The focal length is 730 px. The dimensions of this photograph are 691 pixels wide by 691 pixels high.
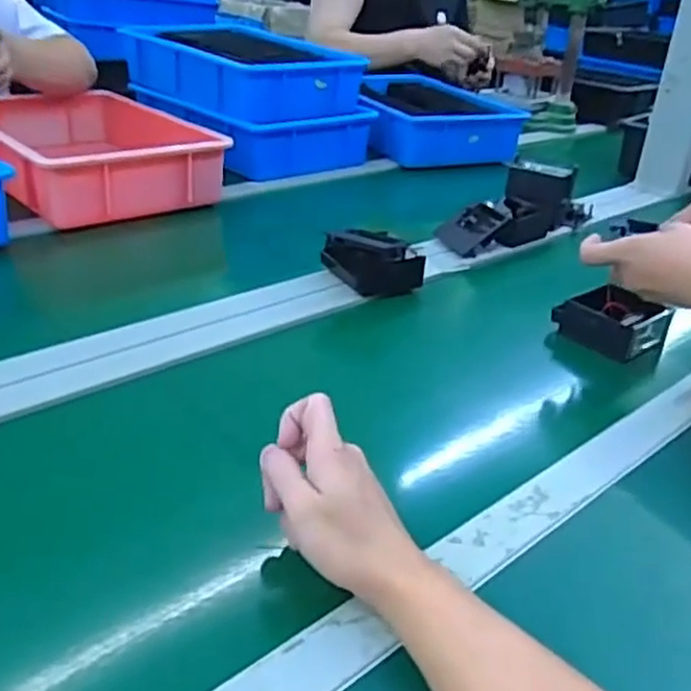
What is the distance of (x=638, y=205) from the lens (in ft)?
4.343

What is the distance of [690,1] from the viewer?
118.8cm

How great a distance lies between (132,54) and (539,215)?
82.9 centimetres

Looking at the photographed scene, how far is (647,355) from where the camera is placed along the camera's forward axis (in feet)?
2.533

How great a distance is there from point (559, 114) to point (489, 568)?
1.479 meters

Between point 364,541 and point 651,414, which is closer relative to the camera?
point 364,541

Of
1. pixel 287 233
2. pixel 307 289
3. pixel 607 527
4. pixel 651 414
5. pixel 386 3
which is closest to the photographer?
pixel 607 527

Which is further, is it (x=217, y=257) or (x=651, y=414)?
(x=217, y=257)

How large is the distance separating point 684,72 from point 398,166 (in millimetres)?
508

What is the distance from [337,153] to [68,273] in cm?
53.7

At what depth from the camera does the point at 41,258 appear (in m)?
0.905

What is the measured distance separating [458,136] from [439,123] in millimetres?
43

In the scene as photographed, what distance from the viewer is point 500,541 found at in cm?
48.6

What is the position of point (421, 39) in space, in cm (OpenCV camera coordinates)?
(18.8, -75.6, 179.5)

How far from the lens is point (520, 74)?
174.7 centimetres

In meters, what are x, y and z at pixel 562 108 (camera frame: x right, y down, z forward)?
(0.508, -0.554, 1.705)

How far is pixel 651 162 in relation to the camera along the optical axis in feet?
4.286

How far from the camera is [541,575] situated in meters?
0.461

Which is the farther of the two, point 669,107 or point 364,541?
point 669,107

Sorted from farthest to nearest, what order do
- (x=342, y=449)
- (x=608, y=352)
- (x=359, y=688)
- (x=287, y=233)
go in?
(x=287, y=233), (x=608, y=352), (x=342, y=449), (x=359, y=688)

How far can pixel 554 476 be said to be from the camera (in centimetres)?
55.3

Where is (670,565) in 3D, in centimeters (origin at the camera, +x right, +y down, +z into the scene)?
(21.5, 14.5, 48.1)

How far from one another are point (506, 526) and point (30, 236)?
2.294ft
